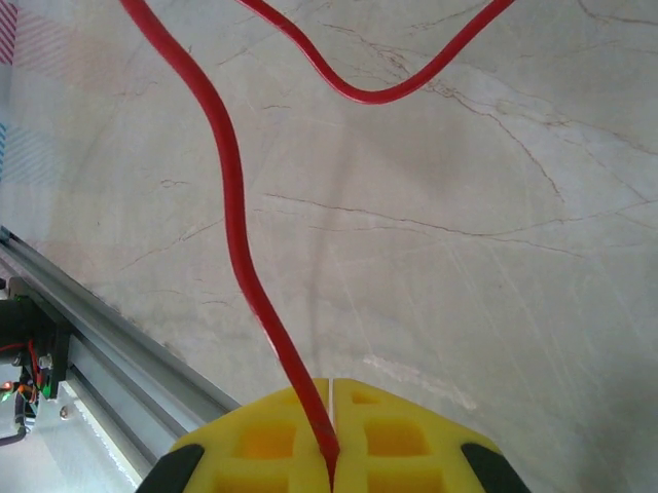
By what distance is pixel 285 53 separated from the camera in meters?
0.170

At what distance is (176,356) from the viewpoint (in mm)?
218

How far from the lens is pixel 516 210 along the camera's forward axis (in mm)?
105

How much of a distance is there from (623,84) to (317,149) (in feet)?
0.312

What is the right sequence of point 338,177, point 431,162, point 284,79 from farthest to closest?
point 284,79, point 338,177, point 431,162

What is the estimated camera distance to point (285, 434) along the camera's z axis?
0.072m

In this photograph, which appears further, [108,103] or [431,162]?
[108,103]

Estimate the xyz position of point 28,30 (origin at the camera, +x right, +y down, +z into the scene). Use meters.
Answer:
(-0.370, -0.272, 0.501)

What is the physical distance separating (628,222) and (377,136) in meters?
0.076

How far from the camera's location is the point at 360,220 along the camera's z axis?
139 mm

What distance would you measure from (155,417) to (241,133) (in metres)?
0.166

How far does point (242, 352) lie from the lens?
17.9 cm

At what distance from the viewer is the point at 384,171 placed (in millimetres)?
134

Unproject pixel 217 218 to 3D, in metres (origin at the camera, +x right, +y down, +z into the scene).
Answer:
(-0.052, -0.015, 0.198)

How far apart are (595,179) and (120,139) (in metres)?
0.291

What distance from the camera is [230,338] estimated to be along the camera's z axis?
0.185 metres

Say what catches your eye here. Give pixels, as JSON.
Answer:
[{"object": "red cable", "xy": [234, 220]}]

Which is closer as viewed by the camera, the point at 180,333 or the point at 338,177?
the point at 338,177
